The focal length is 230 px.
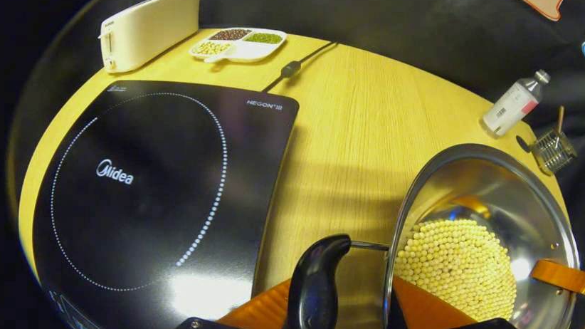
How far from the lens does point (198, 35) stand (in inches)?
15.52

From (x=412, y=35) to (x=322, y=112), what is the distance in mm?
305

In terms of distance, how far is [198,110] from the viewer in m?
0.18

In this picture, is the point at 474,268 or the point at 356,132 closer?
the point at 474,268

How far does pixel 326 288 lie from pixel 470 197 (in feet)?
0.58

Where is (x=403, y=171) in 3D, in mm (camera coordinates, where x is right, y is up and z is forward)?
(122, -8, 228)

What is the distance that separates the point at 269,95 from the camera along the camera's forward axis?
20.6 centimetres

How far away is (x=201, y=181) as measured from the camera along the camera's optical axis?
0.475 feet

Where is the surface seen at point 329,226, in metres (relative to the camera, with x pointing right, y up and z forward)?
(0.030, -0.060, 0.184)

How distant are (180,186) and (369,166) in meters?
0.18

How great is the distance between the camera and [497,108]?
0.28m

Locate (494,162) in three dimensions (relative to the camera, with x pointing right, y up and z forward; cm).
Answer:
(17.7, 0.6, 14.3)

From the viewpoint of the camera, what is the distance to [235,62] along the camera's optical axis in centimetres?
32.3

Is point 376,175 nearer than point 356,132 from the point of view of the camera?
Yes

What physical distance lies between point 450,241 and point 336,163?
5.70 inches

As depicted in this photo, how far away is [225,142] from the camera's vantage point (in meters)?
0.17

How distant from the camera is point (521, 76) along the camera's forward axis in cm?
28.4

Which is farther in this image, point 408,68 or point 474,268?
point 408,68

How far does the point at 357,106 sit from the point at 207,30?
412 millimetres

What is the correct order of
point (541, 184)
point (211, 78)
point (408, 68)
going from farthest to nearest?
point (408, 68) > point (211, 78) > point (541, 184)

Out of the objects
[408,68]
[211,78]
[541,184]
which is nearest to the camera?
[541,184]

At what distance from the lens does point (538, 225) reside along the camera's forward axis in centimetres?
12.5

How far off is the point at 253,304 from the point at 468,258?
198mm
